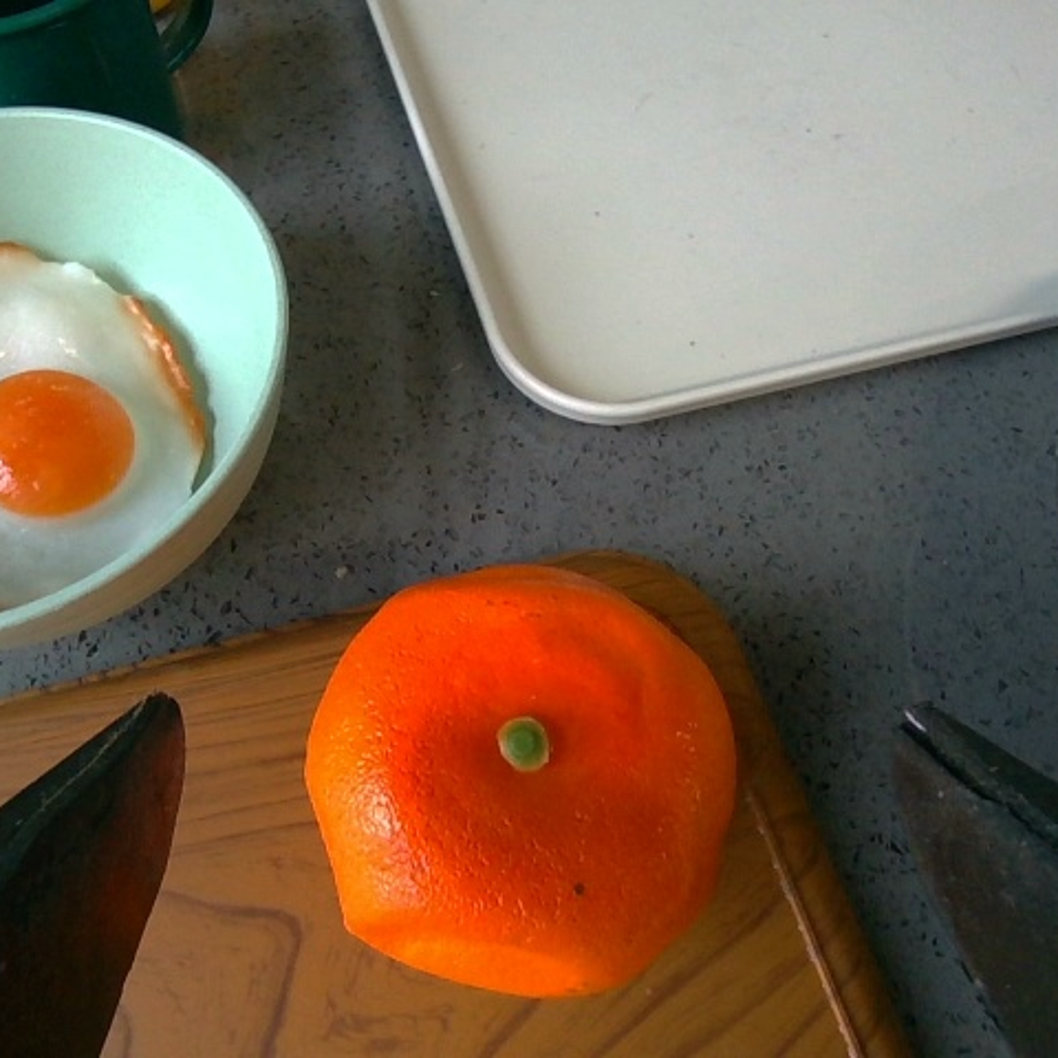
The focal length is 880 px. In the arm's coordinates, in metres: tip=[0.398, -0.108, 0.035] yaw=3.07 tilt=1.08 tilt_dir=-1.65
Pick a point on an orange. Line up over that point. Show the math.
Orange: pixel (519, 772)
Where the gripper would land: (500, 802)
Offset right in the image: about 0.003 m
Offset up in the image: about 0.004 m
Image right, in the arm's axes = (cos(yaw), sin(yaw)) = (cos(3.07), sin(3.07)) = (-0.997, 0.072)
Image up, in the arm's axes = (-sin(yaw), cos(yaw)) = (-0.072, -0.997)
Move = offset right * image right + offset up * image up = 0.003 * (-0.997, 0.072) + 0.004 * (-0.072, -0.997) = (-0.003, -0.004) m
Target = tip + move = (0.398, -0.108) + (-0.003, -0.004) = (0.395, -0.112) m
Distance to move = sqrt((-0.003)^2 + (-0.004)^2) = 0.005 m
Lined up to begin with (within 0.02 m)? 0.005 < 0.02, so yes
